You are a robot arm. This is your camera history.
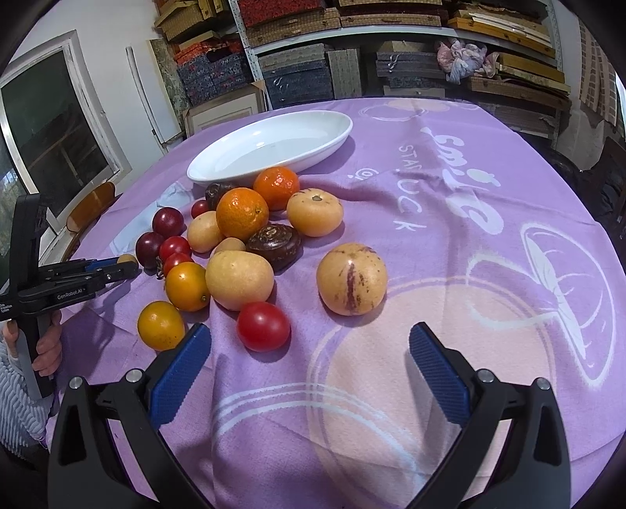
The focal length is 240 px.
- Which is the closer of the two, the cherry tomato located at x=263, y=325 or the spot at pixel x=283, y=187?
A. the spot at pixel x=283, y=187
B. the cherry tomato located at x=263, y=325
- B.
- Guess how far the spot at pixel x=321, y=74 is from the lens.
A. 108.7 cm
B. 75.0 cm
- A.
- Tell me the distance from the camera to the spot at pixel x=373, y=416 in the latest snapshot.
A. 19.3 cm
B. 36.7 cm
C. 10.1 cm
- C.
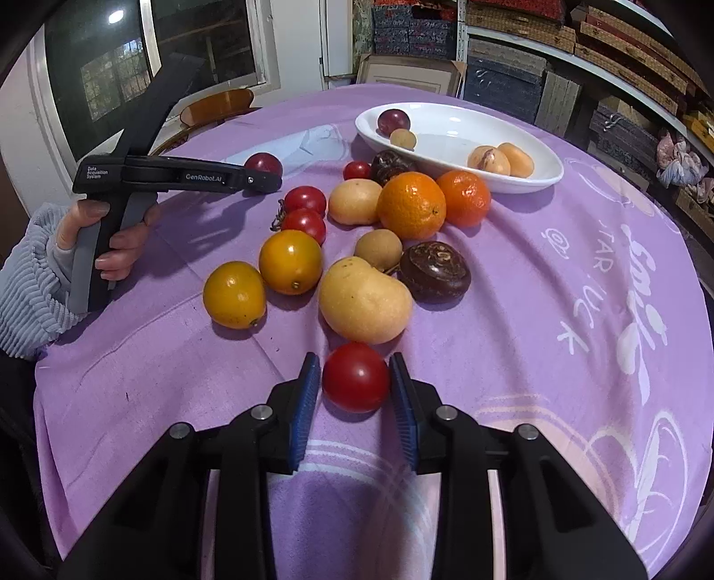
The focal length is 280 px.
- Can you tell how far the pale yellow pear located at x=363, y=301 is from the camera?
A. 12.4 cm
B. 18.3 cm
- A.
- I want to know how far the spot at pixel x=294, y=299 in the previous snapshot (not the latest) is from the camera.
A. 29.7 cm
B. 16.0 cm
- B.
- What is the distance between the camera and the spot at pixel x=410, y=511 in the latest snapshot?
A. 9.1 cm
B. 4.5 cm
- A.
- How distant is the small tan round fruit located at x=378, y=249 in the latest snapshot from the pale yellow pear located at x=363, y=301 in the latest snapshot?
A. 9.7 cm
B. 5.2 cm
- B.
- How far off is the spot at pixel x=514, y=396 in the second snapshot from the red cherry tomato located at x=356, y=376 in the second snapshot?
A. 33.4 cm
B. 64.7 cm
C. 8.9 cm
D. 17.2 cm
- C.
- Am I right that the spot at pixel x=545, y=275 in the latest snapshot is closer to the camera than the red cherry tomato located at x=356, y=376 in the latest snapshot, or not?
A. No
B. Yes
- A.
